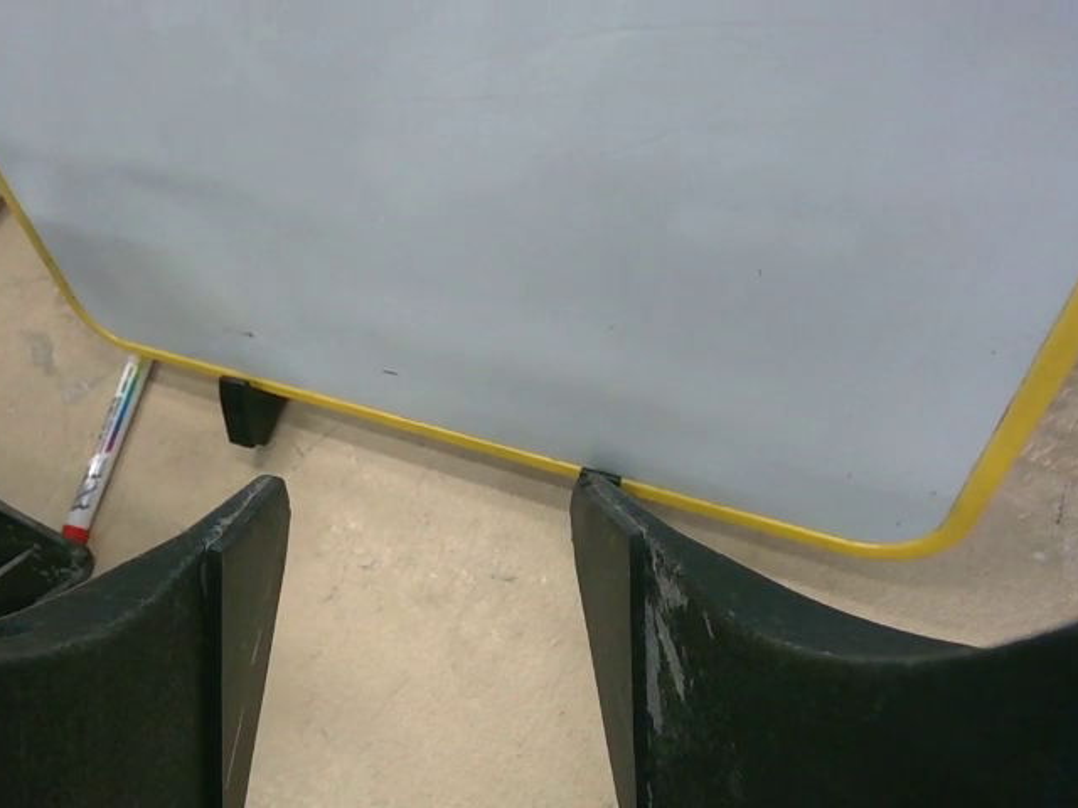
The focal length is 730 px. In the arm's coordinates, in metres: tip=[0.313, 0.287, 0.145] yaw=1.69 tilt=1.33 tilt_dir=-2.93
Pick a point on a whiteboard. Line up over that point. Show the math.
Whiteboard: at (674, 243)
Where the gripper would land: (555, 653)
Offset right in the picture: about 0.058 m
Offset up in the picture: about 0.068 m
Picture right, in the arm's axes = (cos(yaw), sin(yaw)) = (cos(1.69), sin(1.69)) = (-0.119, 0.993)
Picture up, in the arm's axes = (-sin(yaw), cos(yaw)) = (-0.993, -0.119)
Move = offset right * picture right + offset up * picture up = 0.058 * (-0.119, 0.993) + 0.068 * (-0.993, -0.119) = (-0.074, 0.050) m
Goal = tip + move = (0.313, 0.287) + (-0.074, 0.050) = (0.239, 0.337) m
Distance to move = sqrt((-0.074)^2 + 0.050^2) = 0.089 m
Lined up before the move (within 0.02 m)? 0.089 >= 0.02, so no
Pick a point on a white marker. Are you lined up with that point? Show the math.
White marker: at (138, 366)
Where the gripper would land: (555, 653)
Offset right in the picture: about -0.190 m
Offset up in the picture: about 0.144 m
Picture right, in the arm's axes = (cos(yaw), sin(yaw)) = (cos(1.69), sin(1.69)) = (-0.119, 0.993)
Picture up, in the arm's axes = (-sin(yaw), cos(yaw)) = (-0.993, -0.119)
Move = offset right * picture right + offset up * picture up = -0.190 * (-0.119, 0.993) + 0.144 * (-0.993, -0.119) = (-0.120, -0.206) m
Goal = tip + move = (0.313, 0.287) + (-0.120, -0.206) = (0.193, 0.081) m
Distance to move = sqrt((-0.120)^2 + (-0.206)^2) = 0.238 m
Lined up (within 0.02 m)? 0.238 >= 0.02, so no
